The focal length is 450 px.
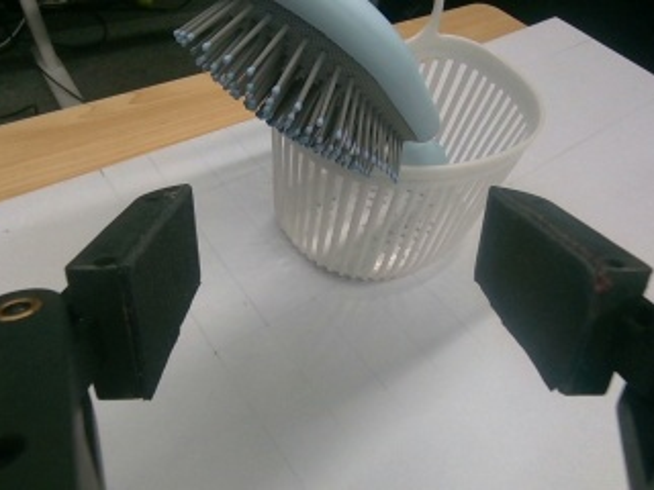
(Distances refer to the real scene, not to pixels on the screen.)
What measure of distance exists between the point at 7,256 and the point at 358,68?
22.1 cm

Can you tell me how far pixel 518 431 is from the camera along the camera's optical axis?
21.7cm

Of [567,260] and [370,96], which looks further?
[370,96]

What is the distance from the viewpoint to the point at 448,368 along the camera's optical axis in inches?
9.14

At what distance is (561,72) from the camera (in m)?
0.443

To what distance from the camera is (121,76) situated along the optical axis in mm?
1456

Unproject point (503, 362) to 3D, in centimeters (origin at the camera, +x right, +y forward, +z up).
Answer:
(9.5, 23.9, -6.3)

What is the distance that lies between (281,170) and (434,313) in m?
0.117

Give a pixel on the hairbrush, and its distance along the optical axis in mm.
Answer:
[323, 72], 124 mm

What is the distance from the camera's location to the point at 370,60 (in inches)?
4.70

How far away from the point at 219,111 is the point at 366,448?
28.1 cm

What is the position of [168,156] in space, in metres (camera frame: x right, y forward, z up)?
(-0.108, 0.299, 0.060)

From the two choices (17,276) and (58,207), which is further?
(58,207)

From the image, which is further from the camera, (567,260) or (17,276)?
(17,276)

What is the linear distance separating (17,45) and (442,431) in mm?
1824

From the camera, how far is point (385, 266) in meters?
0.244

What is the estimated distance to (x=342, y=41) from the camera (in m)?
0.114

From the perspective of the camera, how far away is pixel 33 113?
127.7 centimetres
